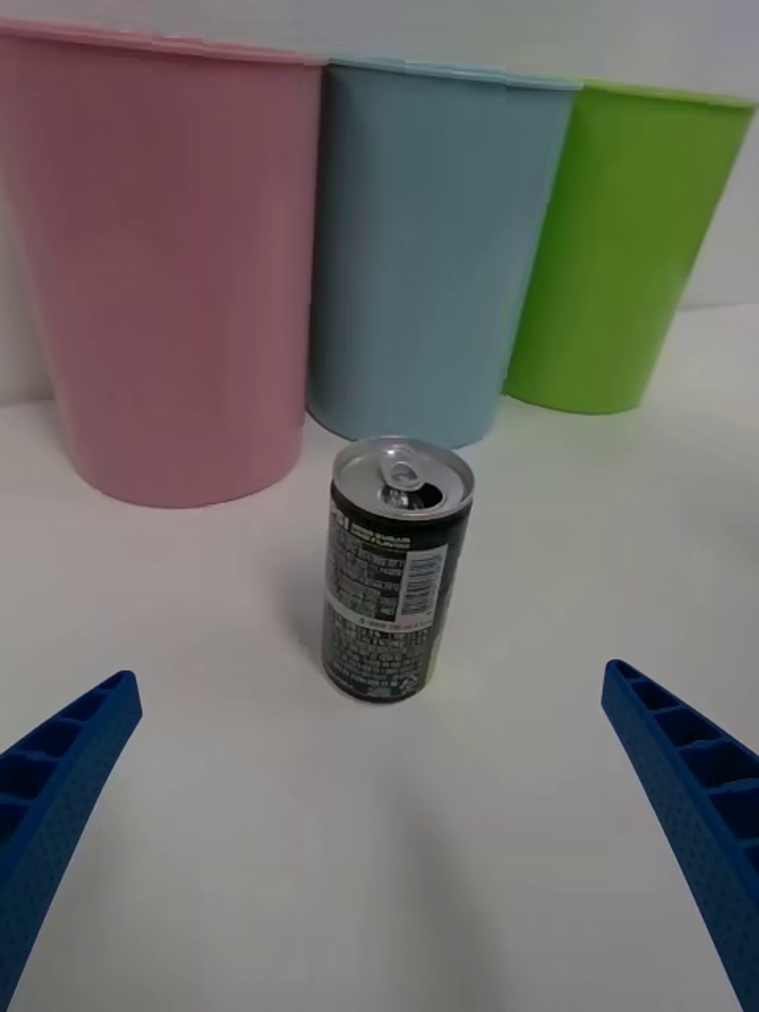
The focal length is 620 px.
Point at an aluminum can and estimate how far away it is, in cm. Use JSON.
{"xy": [396, 570], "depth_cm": 22.1}
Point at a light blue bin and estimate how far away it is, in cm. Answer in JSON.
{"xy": [429, 253], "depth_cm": 35.8}
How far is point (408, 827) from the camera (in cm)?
22.2
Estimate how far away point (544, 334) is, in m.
0.484
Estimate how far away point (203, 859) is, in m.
0.209
